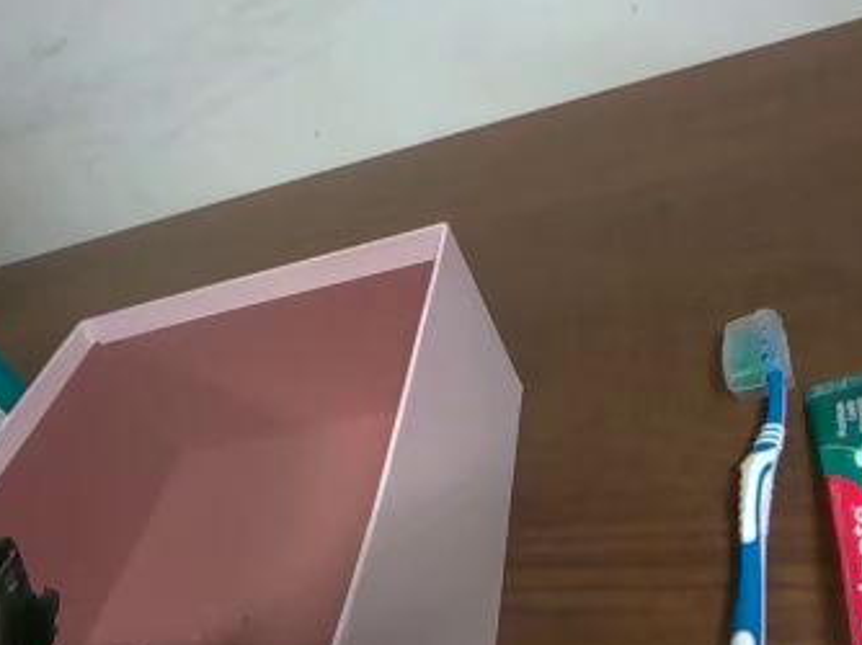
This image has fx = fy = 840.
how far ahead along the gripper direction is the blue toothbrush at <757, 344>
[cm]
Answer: 21.6 centimetres
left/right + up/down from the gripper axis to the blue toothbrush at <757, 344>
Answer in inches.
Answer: right by 5.0 inches, down by 3.5 inches
